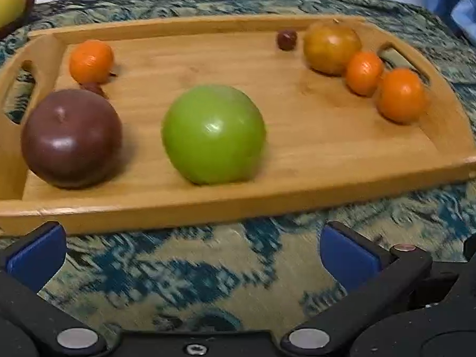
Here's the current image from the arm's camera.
[request] Were the dark purple fruit at (71, 137) and the small dark fruit at (286, 38) swapped, would the camera then see the small dark fruit at (286, 38) to the left or right of the dark purple fruit at (71, 137)?
[reply] left
[request] Pushed sideways the short way to the frame's border, which border does the wooden tray at (330, 159) hit, right or left?
[reply] right
[request] Starting at the camera, which would the arm touch after the shorter straight move, the yellow-brown fruit at (332, 46) or the green apple?
[reply] the green apple
[request] To shift a zoomed-in viewing window from the yellow-brown fruit at (332, 46) over to the green apple, would the window move right or left?
[reply] left
[request] After applying np.flipud to the image, which would appear higher, the green apple or the small dark fruit at (286, 38)?
[reply] the green apple
[request] Raising the minimum range of a depth filter until one of the yellow-brown fruit at (332, 46) or the dark purple fruit at (71, 137) is dropped, which goes first?
[reply] the dark purple fruit
